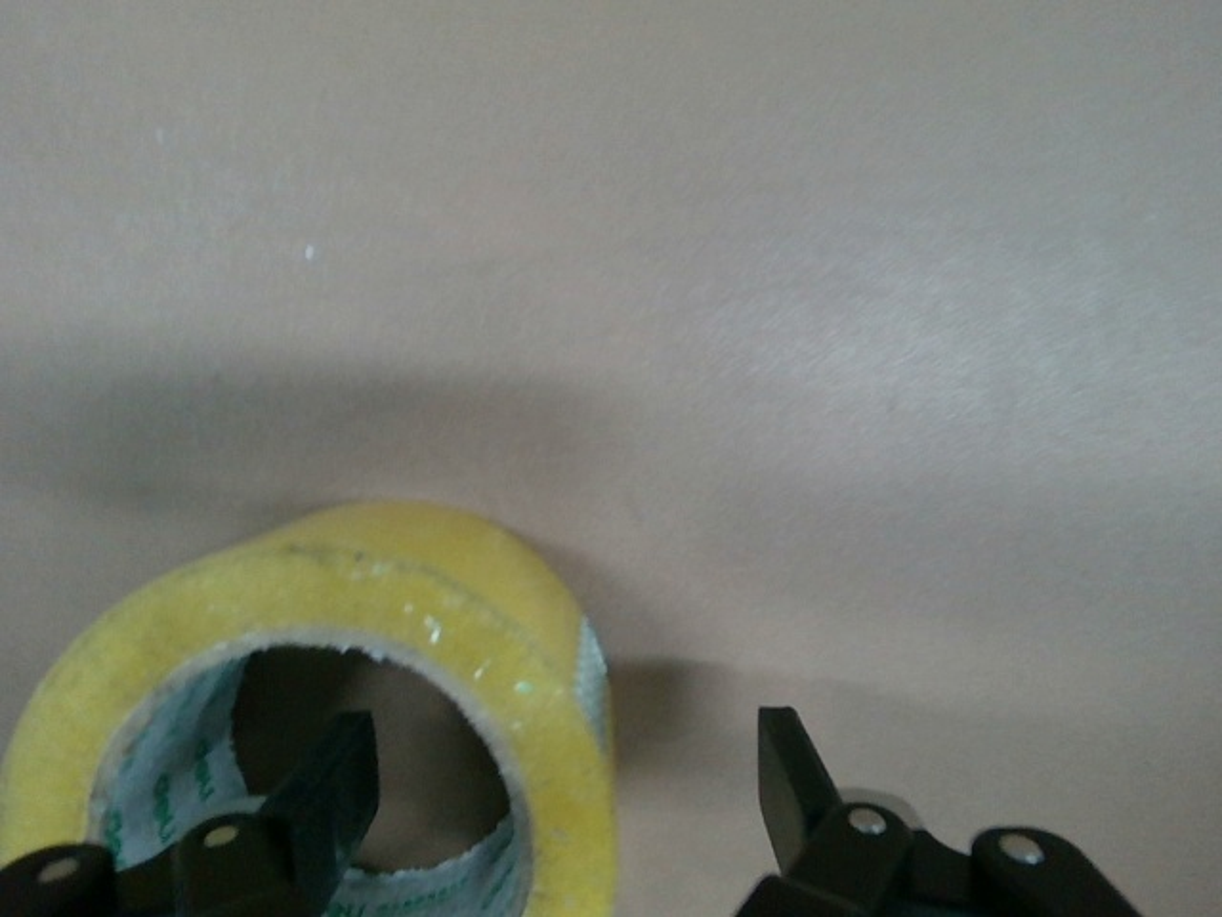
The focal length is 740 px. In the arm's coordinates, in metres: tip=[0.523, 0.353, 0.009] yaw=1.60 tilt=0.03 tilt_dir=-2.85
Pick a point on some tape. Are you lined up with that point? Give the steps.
Tape: pixel (121, 753)
Spot straight below the gripper: (567, 730)
Error right in the picture ≈ -0.073 m
Error up in the picture ≈ 0.015 m (measured in the arm's xy plane; from this camera angle, the point appears below the landing spot)
Picture right, in the arm's axes = (cos(yaw), sin(yaw)) = (cos(1.60), sin(1.60)) = (-0.029, 1.000)
Picture up, in the arm's axes = (-sin(yaw), cos(yaw)) = (-1.000, -0.029)
Move = error right × picture right + error up × picture up = -0.073 × (-0.029, 1.000) + 0.015 × (-1.000, -0.029) = (-0.013, -0.073) m
Target = tip + move = (0.523, 0.353) + (-0.013, -0.073) = (0.510, 0.280) m
Distance to move = √((-0.013)² + (-0.073)²) = 0.074 m
Lined up (within 0.02 m)? 0.074 ≥ 0.02, so no
